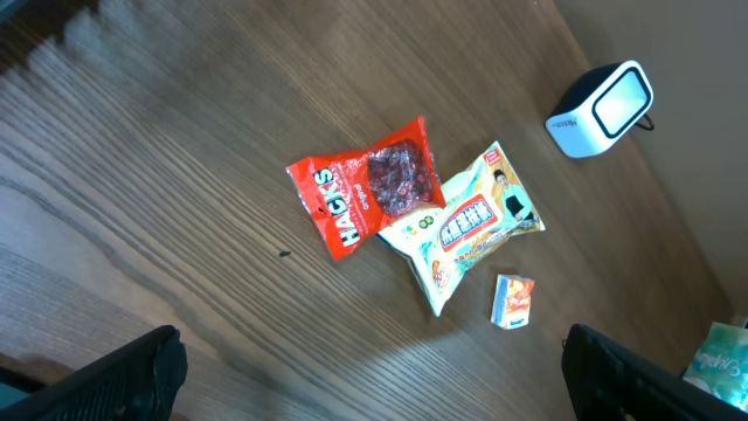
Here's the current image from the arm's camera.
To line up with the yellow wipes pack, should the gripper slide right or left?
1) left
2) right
2)
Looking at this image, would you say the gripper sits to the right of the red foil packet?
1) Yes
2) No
1)
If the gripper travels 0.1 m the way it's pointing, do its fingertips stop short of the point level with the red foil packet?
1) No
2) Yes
2)
